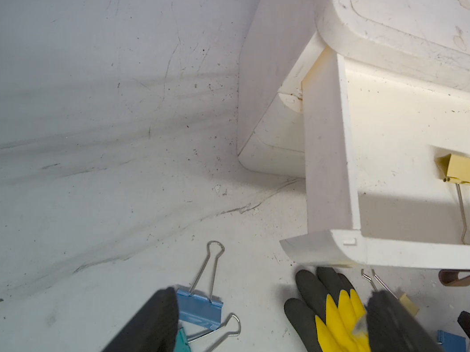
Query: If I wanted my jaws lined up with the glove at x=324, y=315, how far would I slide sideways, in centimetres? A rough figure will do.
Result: right: 5cm
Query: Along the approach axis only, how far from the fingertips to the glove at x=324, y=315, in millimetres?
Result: 155mm
